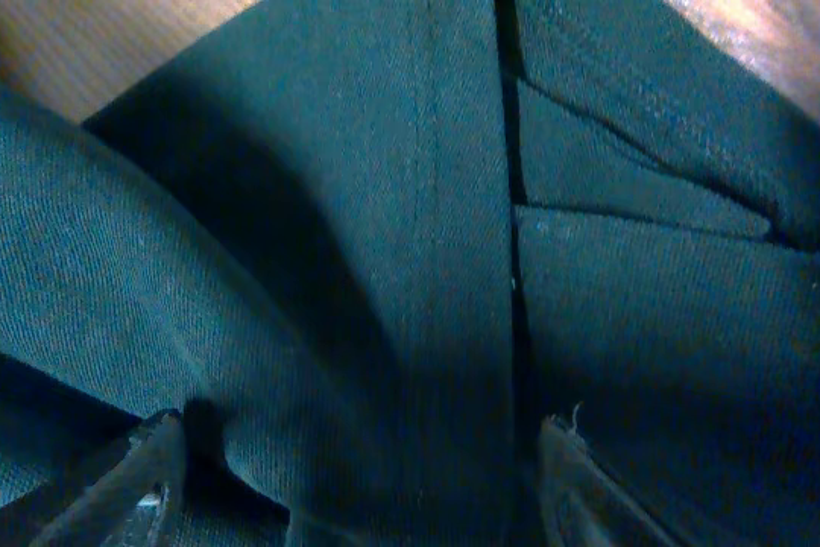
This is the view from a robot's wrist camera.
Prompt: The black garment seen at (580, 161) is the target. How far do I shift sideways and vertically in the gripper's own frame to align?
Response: Right by 52 mm and up by 46 mm.

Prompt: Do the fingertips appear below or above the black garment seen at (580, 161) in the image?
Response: Below.

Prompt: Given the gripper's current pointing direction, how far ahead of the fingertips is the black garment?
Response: 46 mm.

